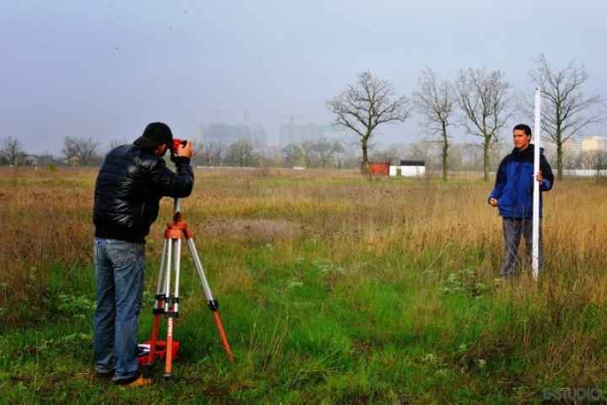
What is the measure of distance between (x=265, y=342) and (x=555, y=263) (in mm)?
4025

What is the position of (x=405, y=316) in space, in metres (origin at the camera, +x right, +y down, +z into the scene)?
(1.07, 1.21, 5.23)

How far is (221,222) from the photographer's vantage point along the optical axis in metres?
11.6

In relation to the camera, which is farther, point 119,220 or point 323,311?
point 323,311

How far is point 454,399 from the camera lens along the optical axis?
3707mm

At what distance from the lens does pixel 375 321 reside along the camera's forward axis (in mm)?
5289

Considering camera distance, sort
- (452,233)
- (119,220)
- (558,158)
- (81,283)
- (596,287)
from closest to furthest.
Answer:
(119,220) < (596,287) < (81,283) < (452,233) < (558,158)

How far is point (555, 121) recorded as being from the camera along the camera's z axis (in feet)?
115

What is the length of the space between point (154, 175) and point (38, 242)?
16.1 ft

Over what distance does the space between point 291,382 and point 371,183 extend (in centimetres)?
2941

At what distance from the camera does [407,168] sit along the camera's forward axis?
68875mm

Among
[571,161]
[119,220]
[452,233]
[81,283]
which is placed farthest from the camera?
[571,161]

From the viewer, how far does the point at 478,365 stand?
4.21m

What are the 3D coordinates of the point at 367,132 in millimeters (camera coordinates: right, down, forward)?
(6060, -6536, 46438)

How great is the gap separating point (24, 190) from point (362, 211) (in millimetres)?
13270

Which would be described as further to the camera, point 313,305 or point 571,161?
point 571,161

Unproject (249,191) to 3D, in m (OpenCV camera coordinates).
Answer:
(-2.27, -0.44, 20.64)

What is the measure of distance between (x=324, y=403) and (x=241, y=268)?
12.3 feet

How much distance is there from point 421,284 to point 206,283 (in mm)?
3140

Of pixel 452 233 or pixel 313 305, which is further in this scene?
pixel 452 233

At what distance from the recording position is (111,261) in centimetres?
389

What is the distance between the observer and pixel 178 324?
5.06 metres

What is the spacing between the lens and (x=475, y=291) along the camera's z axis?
6.04 m
